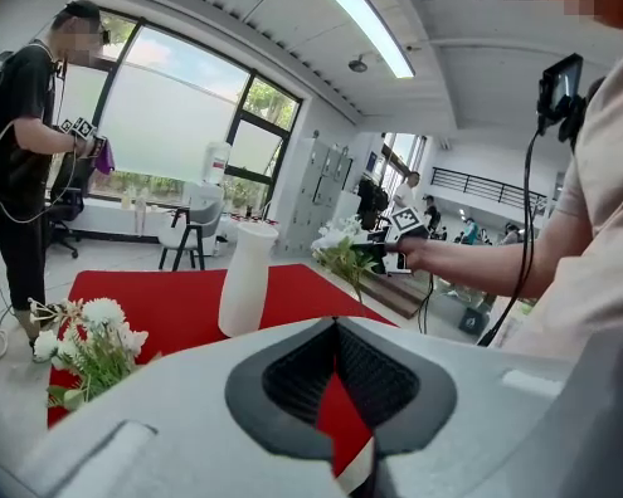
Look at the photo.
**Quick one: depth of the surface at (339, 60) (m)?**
about 1.758 meters

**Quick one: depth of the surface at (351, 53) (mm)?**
about 1540 millimeters

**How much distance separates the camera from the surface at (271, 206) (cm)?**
about 319.3 centimeters

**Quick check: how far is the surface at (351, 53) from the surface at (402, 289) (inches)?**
about 128.0 inches

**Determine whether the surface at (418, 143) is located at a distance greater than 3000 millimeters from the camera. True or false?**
true

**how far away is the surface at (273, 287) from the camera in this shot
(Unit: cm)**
about 65.3 centimeters

